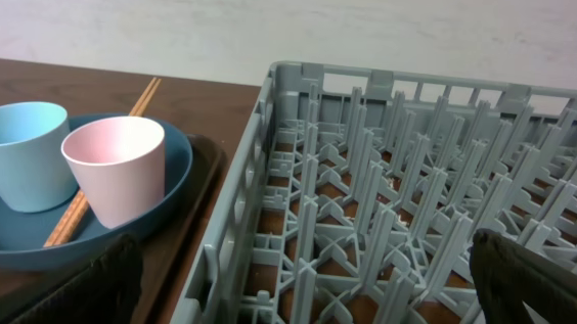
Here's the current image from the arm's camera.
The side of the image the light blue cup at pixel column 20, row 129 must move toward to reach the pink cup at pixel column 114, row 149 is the right.
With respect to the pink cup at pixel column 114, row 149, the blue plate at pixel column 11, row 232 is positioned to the left in the frame.
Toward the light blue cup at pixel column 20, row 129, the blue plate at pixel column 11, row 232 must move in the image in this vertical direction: up.
